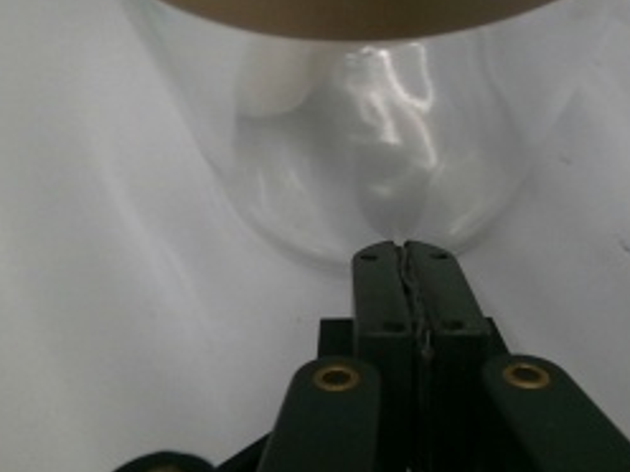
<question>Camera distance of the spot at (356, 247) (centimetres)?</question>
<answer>12</answer>
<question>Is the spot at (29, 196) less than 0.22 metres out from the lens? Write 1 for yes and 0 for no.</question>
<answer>1</answer>
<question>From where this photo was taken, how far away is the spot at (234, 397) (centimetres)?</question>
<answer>12</answer>
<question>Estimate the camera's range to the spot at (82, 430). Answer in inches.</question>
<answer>5</answer>
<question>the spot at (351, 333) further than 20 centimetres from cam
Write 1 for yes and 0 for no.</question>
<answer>0</answer>
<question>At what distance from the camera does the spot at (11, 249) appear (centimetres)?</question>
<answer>14</answer>
